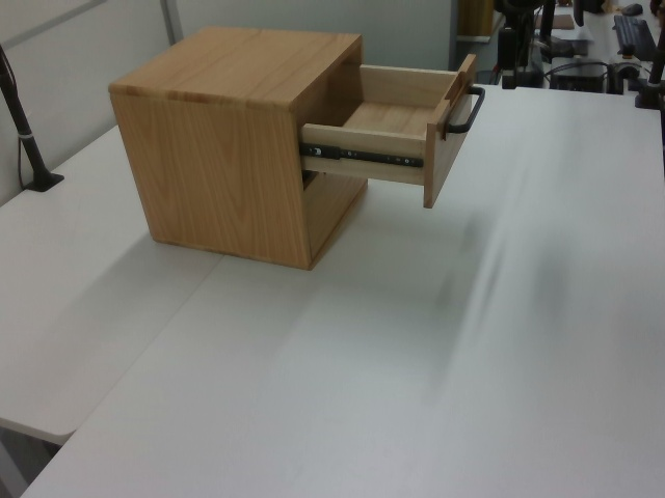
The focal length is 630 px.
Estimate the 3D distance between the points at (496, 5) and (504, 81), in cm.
11.5
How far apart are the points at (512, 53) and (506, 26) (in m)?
0.047
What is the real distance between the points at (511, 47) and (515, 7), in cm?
5.8
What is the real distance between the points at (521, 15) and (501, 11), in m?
0.030
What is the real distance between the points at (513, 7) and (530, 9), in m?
0.025
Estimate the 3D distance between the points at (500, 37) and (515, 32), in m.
0.024
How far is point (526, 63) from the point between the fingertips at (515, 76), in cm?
4.4
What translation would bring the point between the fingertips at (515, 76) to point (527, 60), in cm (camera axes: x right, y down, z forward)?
2.5, -3.2, 2.0
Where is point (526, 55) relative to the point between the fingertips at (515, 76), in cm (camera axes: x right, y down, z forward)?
2.2, -3.9, 1.5
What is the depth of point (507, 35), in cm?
95.2
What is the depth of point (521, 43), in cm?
98.3
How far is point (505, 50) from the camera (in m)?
0.963
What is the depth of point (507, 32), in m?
0.950
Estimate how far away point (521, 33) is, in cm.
98.6
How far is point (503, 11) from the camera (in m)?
0.966
